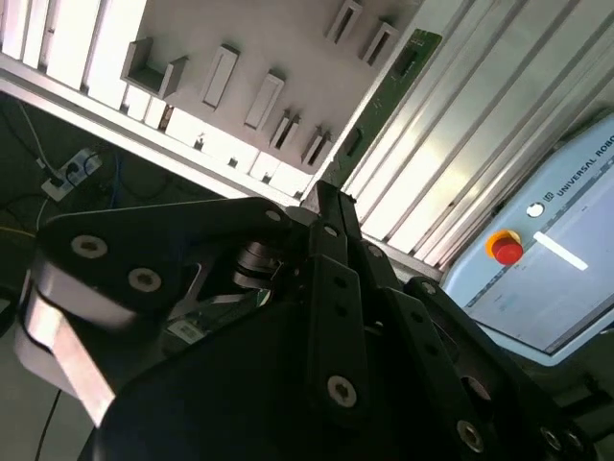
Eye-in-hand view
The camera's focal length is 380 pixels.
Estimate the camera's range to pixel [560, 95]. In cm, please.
about 37.0 cm
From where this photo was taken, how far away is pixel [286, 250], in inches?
about 4.6 in
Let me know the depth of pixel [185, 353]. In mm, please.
about 67 mm
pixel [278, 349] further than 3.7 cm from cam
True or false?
true
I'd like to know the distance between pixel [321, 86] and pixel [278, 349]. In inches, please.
about 12.9 in
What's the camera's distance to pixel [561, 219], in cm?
about 40.4 cm
